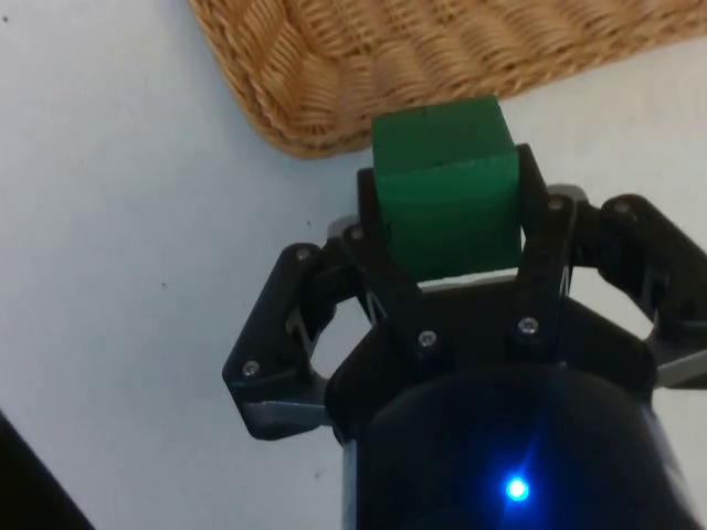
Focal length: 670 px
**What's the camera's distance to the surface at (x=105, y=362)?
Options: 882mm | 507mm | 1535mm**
507mm

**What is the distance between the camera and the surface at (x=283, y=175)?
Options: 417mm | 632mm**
417mm

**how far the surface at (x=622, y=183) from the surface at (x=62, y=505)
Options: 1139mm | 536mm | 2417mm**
536mm

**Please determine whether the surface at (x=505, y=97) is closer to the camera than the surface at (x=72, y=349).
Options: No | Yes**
Yes

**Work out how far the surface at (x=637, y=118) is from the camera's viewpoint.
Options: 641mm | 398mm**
398mm

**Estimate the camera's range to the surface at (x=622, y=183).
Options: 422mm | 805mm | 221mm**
422mm

